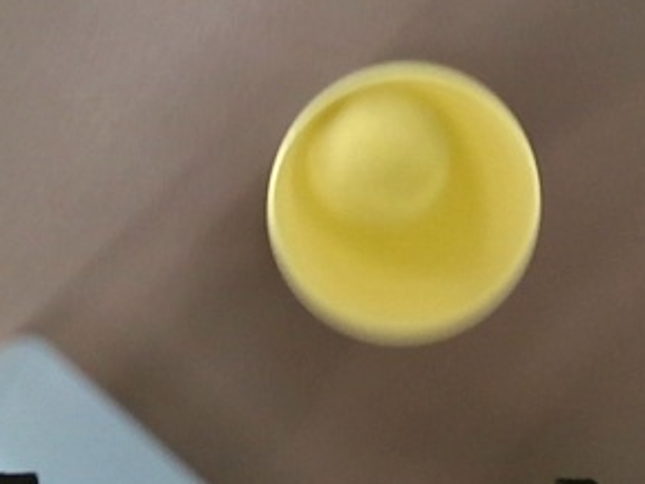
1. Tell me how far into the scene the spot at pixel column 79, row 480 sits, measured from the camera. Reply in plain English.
Measured from the camera, the spot at pixel column 79, row 480 is 272 mm away.
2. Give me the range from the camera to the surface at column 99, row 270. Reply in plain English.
The depth at the surface at column 99, row 270 is 327 mm.
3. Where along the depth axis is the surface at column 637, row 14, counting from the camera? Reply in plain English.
From the lens, the surface at column 637, row 14 is about 311 mm away.
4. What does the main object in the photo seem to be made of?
It looks like it is made of smooth plastic.
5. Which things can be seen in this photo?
There is a round yellow cup-like object, a brownish surface, the corner of something pale blue-grey, and small dark tips at the bottom edge.
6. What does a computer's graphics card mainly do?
It mainly handles the work of drawing images for the screen.
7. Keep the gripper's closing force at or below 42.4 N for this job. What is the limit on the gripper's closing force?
The closing force limit is 42.4 N.
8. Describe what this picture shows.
A blurry close view looks into a round yellow cup-like object with a paler rounded shape inside it, over a brownish surface with a pale corner at the lower left.
